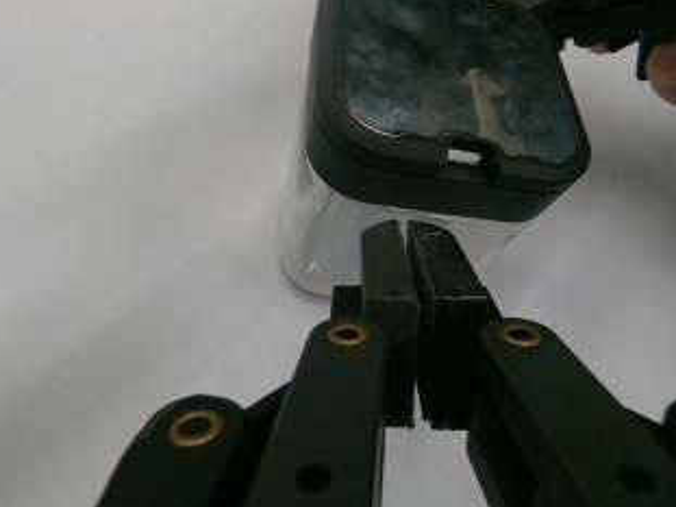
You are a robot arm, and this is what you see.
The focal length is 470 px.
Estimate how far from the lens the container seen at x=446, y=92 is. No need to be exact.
12 cm
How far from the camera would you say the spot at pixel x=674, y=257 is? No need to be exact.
23 cm
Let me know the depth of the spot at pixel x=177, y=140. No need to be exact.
20 cm
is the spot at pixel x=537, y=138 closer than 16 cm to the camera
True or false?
true
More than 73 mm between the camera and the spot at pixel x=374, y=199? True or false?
true
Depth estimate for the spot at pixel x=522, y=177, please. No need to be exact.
11 cm
